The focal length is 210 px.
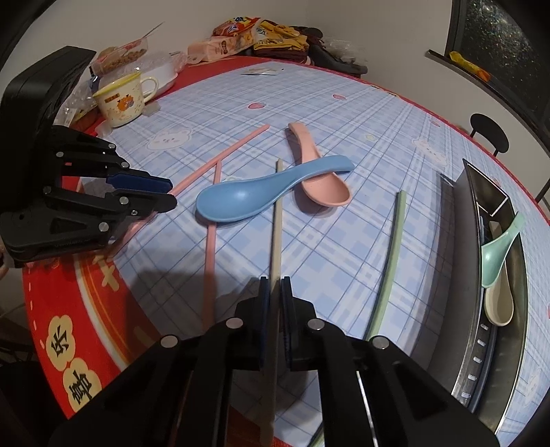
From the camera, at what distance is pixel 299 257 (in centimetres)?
14.5

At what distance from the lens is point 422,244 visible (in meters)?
0.149

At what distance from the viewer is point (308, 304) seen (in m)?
0.095

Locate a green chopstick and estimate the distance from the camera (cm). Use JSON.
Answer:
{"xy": [392, 254], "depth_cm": 14.2}

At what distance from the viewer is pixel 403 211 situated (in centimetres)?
16.3

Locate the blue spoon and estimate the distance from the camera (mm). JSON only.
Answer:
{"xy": [240, 199], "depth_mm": 158}

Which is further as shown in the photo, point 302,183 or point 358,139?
point 358,139

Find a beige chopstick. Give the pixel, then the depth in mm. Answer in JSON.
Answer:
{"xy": [276, 234], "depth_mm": 153}

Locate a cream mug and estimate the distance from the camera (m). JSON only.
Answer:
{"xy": [120, 99], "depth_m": 0.238}

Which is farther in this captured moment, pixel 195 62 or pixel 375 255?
pixel 195 62

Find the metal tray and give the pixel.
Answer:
(481, 344)

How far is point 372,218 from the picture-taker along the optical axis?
0.164 metres

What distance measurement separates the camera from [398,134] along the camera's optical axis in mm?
255

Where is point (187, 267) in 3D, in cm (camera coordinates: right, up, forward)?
(-6.1, -2.7, 13.9)

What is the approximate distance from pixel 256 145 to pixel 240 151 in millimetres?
20

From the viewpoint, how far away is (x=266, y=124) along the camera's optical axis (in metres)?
0.248

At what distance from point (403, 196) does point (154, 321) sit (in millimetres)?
230

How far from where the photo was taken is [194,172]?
7.62 inches

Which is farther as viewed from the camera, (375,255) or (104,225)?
(375,255)

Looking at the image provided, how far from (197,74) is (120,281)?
581 millimetres

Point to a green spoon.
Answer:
(495, 261)

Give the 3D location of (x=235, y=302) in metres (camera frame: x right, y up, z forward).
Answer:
(-0.024, -0.046, 0.126)

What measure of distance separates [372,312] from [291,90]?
37.9 cm
